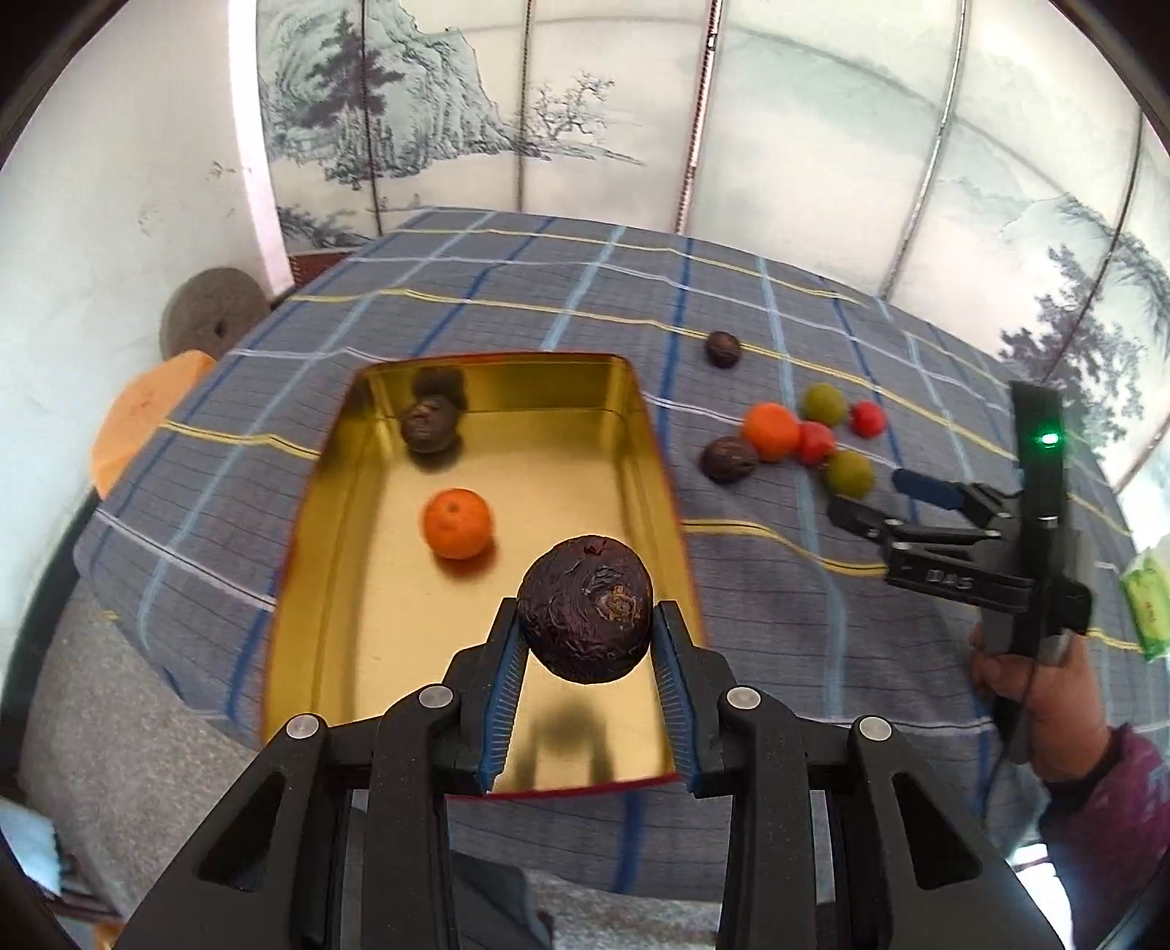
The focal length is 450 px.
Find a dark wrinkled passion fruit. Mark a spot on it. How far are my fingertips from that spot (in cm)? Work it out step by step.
Where the fingertips would meet: at (585, 611), depth ≈ 13.1 cm
Dark wrinkled passion fruit: at (586, 595), depth ≈ 10.7 cm
Forward = object depth - fingertip depth = 10.7 - 13.1 = -2.4 cm
Right of the fingertips ≈ 0.0 cm
Down from the fingertips ≈ -1.1 cm
Distance = sqrt(forward^2 + right^2 + down^2) = sqrt((-2.4)^2 + 0.0^2 + (-1.1)^2) = 2.6 cm
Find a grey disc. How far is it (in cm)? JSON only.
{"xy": [225, 315], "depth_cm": 111.3}
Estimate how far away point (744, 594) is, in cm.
23.4
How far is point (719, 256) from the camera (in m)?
0.550
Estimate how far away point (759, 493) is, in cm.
28.0
